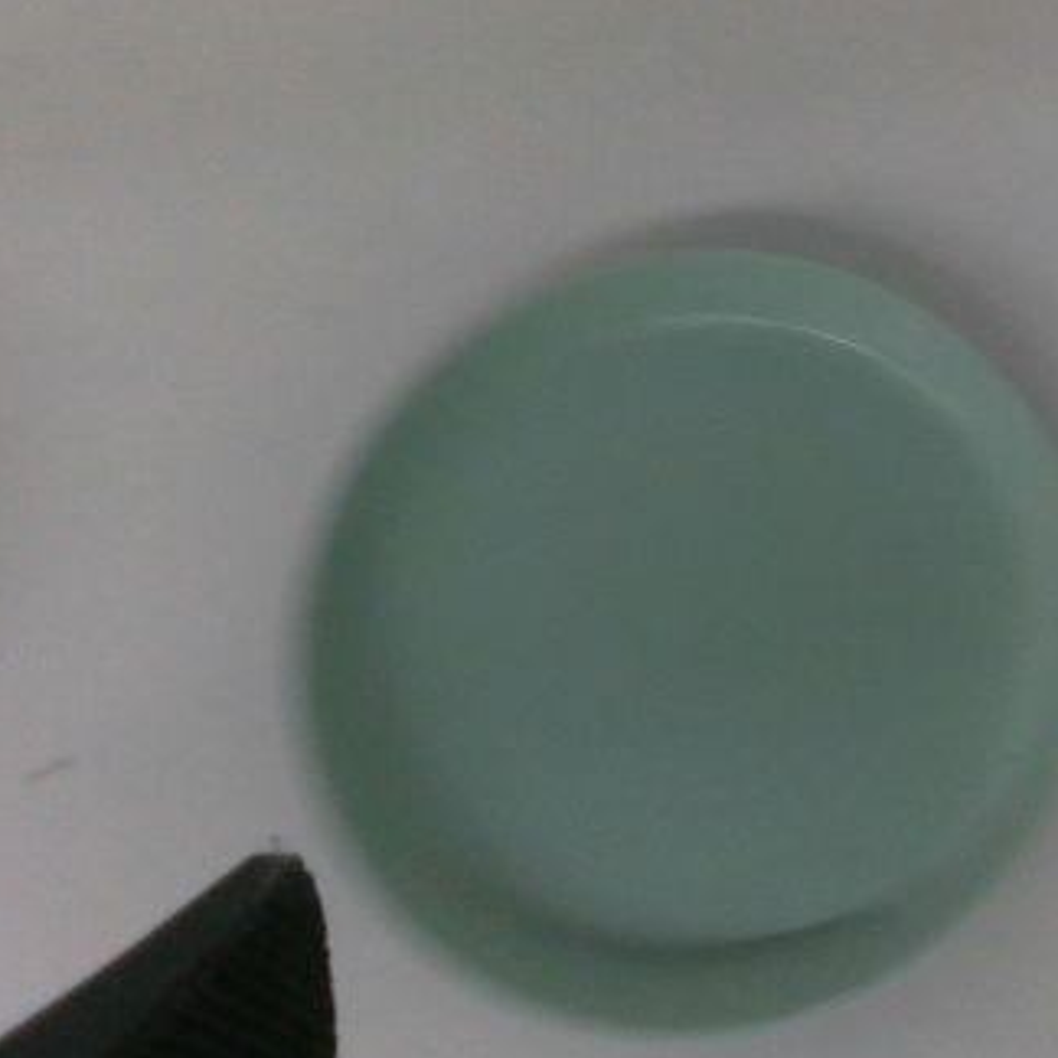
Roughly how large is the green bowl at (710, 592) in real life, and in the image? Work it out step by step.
Actual size ≈ 19.2 cm
Edge pixels: (449, 948), (945, 329)
Apparent size = √((945 - 449)² + (948 - 329)²) = 793 px
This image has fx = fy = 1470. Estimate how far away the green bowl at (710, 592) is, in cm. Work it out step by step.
Depth = focal length · actual size / apparent size = 1470 · 19.2 / 793 = 35.6 cm
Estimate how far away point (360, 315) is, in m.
0.401
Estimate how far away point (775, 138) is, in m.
0.404
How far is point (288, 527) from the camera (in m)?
0.384
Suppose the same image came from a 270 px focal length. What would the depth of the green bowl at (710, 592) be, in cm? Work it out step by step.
Depth = focal length · actual size / apparent size = 270 · 19.2 / 793 = 6.5 cm
